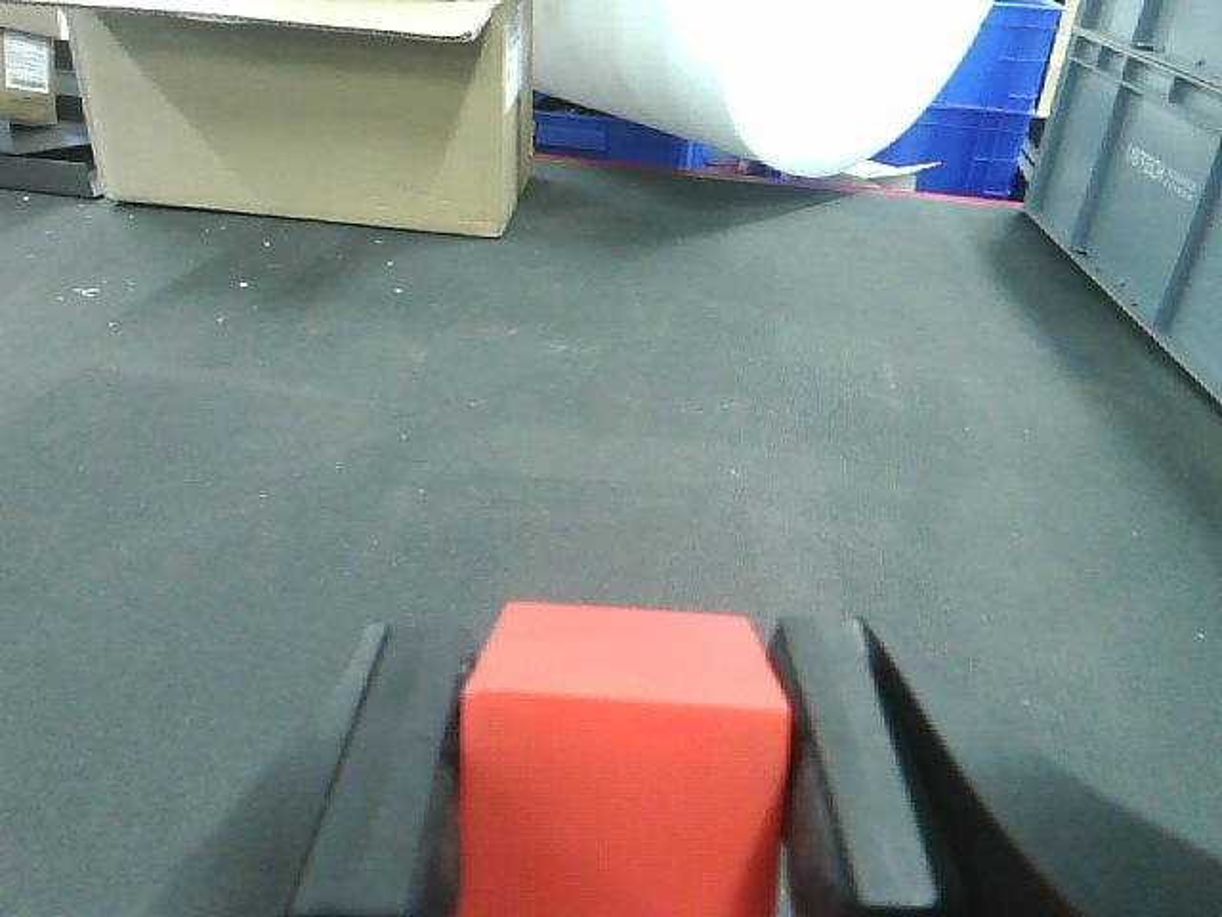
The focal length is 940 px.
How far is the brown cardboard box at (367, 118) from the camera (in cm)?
101.4
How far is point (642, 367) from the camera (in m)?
0.811
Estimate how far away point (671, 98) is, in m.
1.091
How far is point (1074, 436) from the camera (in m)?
0.750
